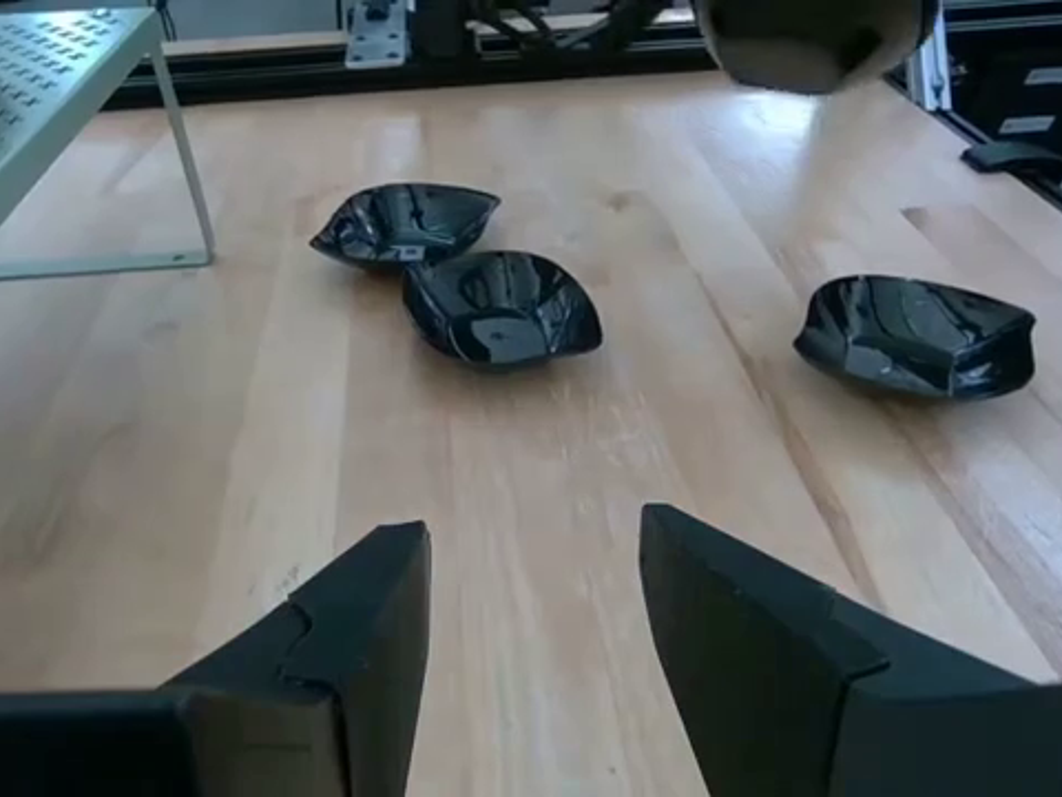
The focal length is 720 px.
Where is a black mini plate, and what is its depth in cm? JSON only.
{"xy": [403, 222], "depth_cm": 40.1}
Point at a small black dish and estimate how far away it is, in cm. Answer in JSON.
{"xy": [906, 335], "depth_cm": 31.0}
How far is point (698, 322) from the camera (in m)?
0.362
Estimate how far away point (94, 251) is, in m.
0.435
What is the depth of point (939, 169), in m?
0.467
